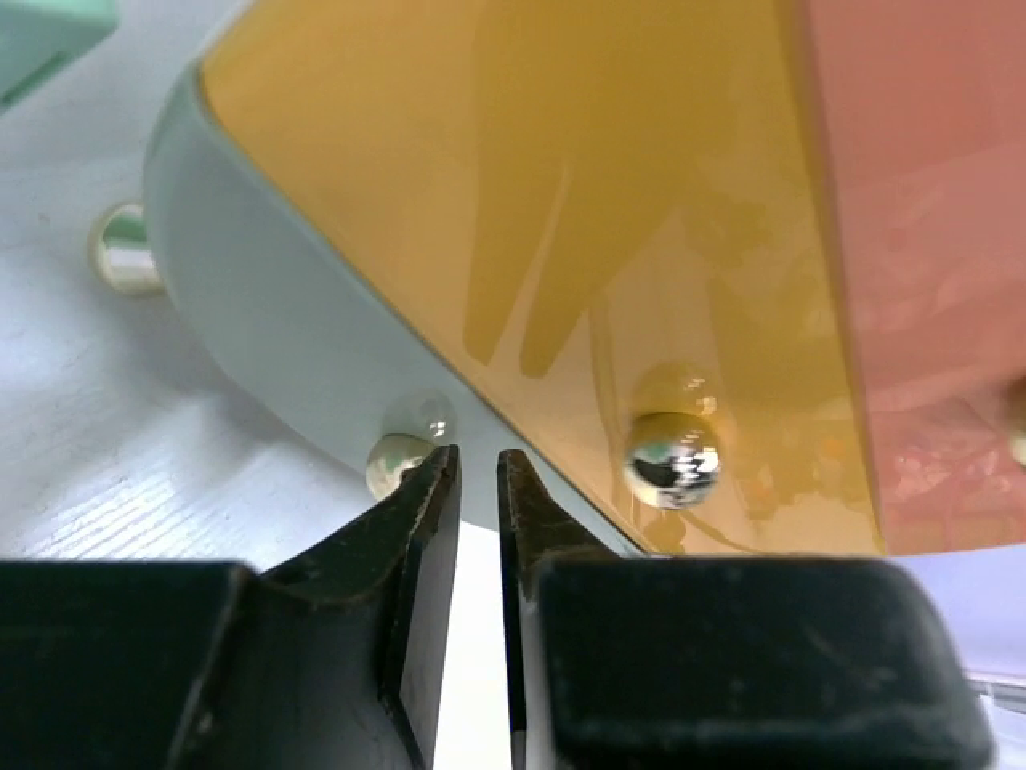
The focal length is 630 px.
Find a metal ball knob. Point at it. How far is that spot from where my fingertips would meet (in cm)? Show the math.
Where the fingertips would meet: pixel (478, 462), depth ≈ 14.9 cm
Metal ball knob: pixel (674, 454), depth ≈ 13.4 cm
Forward = object depth − fingertip depth = 13.4 − 14.9 = -1.5 cm
Right of the fingertips ≈ 4.2 cm
Down from the fingertips ≈ -0.3 cm
Straight-line distance = √(forward² + right² + down²) = √((-1.5)² + 4.2² + (-0.3)²) = 4.5 cm
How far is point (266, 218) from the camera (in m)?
0.116
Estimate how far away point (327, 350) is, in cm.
14.4
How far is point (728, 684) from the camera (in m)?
0.030
